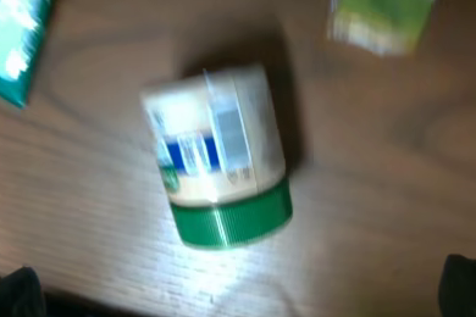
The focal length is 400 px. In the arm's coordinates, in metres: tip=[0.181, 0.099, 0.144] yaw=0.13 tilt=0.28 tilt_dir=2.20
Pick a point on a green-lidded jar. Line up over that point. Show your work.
Green-lidded jar: at (212, 118)
Where the gripper would land: (260, 187)
Offset right in the picture ≈ -0.022 m
Offset up in the picture ≈ 0.033 m
Picture right, in the arm's axes = (cos(yaw), sin(yaw)) = (cos(0.13), sin(0.13)) = (0.992, 0.130)
Picture up, in the arm's axes = (-sin(yaw), cos(yaw)) = (-0.130, 0.992)
Move = offset right · picture right + offset up · picture up = -0.022 · (0.992, 0.130) + 0.033 · (-0.130, 0.992) = (-0.026, 0.030) m
Goal = tip + move = (0.181, 0.099) + (-0.026, 0.030) = (0.155, 0.129) m
Distance to move = √((-0.026)² + 0.030²) = 0.040 m
Lined up to begin with (within 0.02 m)? 0.040 ≥ 0.02, so no
